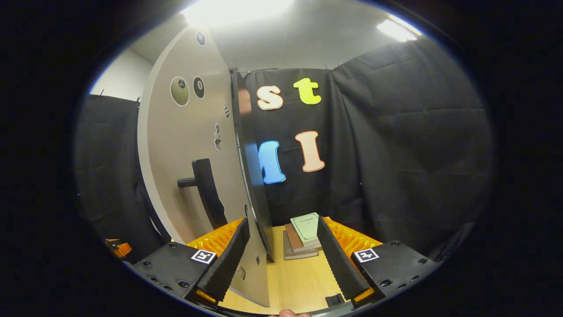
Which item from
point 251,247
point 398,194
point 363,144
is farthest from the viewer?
point 363,144

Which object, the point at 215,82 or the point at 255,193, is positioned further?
the point at 255,193

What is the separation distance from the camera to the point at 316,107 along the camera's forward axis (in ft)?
3.13

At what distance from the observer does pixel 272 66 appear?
3.077ft

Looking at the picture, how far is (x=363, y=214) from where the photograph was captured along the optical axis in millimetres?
794

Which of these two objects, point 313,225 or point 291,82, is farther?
point 291,82

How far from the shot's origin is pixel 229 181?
304 mm

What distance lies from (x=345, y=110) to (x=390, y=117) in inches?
14.81

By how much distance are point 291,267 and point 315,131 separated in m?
0.94

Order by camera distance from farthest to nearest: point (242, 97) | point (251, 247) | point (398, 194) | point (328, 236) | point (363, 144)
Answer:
1. point (363, 144)
2. point (398, 194)
3. point (242, 97)
4. point (251, 247)
5. point (328, 236)

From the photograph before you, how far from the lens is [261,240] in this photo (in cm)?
45.5

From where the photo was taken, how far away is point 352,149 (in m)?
0.86

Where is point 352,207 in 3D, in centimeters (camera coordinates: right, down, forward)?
(49.9, 37.2, 87.5)

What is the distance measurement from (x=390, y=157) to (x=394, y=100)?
0.38m

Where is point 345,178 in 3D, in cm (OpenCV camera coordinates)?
(43.2, 12.7, 90.0)

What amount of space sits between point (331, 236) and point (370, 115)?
2.902ft

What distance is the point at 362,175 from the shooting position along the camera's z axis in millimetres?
801

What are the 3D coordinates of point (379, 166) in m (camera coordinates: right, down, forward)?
(0.567, 0.032, 0.685)

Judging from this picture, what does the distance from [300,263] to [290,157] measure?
712 mm

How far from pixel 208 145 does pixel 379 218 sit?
948mm

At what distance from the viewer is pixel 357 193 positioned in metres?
0.86

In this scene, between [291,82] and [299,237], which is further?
[291,82]

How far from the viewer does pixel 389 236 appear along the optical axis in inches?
22.20
